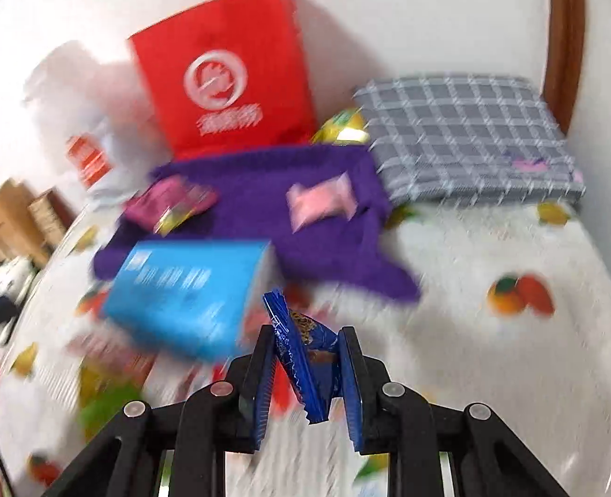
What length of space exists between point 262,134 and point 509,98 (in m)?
0.408

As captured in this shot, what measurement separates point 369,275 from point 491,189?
198 mm

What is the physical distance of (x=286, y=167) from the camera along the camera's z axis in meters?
0.404

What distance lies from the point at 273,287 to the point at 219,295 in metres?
0.057

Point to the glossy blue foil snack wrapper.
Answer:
(301, 344)

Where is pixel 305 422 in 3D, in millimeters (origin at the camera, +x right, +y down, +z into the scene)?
(0, 128, 186)

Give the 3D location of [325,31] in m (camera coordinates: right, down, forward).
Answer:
(0.031, -0.345, 0.363)

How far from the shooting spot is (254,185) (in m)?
0.396

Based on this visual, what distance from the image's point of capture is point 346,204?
0.323 m

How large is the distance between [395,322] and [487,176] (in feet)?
0.729

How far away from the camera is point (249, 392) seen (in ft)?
0.247

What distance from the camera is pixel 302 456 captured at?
0.166 metres

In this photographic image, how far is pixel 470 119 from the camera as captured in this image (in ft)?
1.152

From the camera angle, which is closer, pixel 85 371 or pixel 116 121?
pixel 85 371

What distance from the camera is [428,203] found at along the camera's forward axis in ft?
1.049

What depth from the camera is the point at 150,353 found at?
0.236m

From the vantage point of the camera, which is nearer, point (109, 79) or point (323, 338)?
point (323, 338)

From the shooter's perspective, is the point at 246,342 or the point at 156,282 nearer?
the point at 246,342
